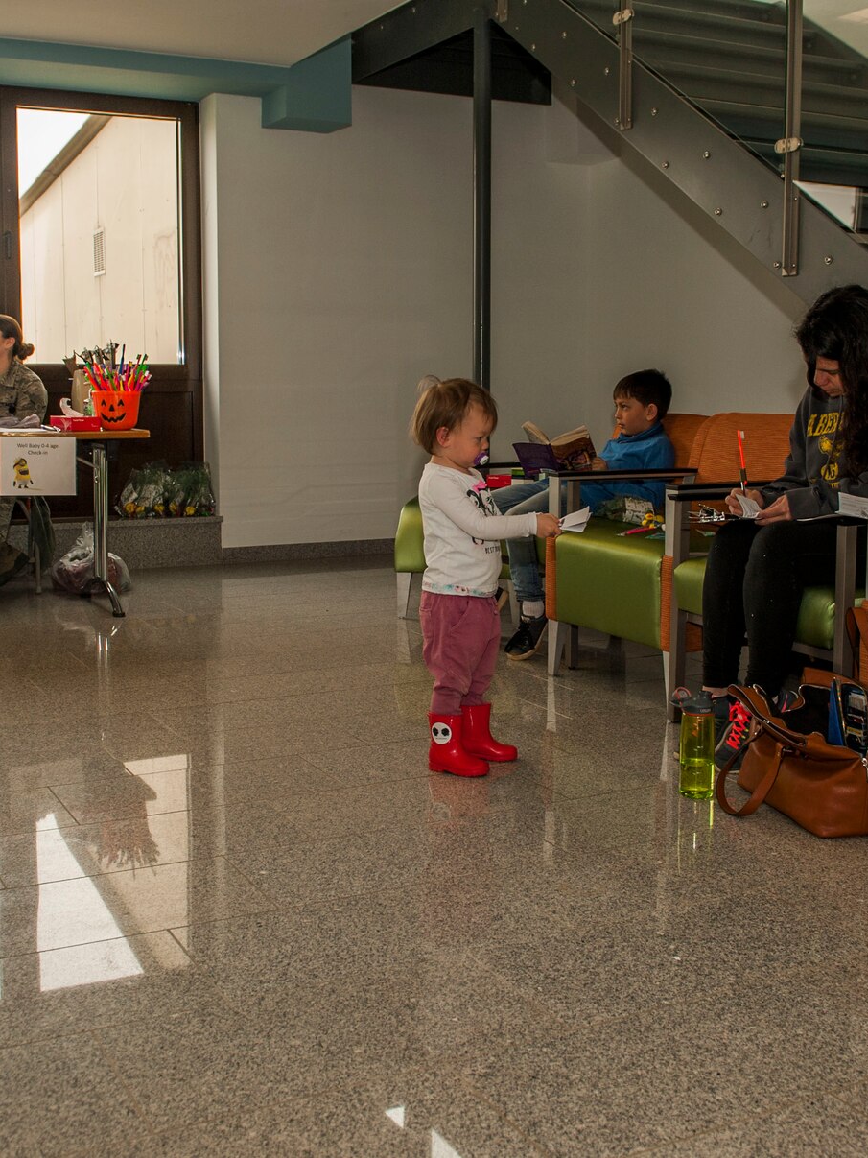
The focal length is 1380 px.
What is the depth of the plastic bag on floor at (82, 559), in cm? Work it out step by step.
Opposite edges: (52, 572), (130, 573)
Physical span ≈ 35.1 cm
Span in pixels = sqrt((130 - 52)^2 + (573 - 572)^2) = 78 px
Distance from the camera = focal length * physical span / span in pixels = 1380 * 35.1 / 78 = 621.0 cm
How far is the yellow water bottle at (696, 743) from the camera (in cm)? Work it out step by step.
Opposite edges: (689, 689), (691, 798)
Physical span ≈ 25.7 cm
Span in pixels = sqrt((691 - 689)^2 + (798 - 689)^2) = 109 px
Distance from the camera = focal length * physical span / span in pixels = 1380 * 25.7 / 109 = 325.4 cm
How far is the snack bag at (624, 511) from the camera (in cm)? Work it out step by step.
Opposite edges: (593, 511), (654, 507)
Physical span ≈ 20.8 cm
Span in pixels = sqrt((654 - 593)^2 + (511 - 507)^2) = 61 px
Distance from the camera = focal length * physical span / span in pixels = 1380 * 20.8 / 61 = 470.6 cm
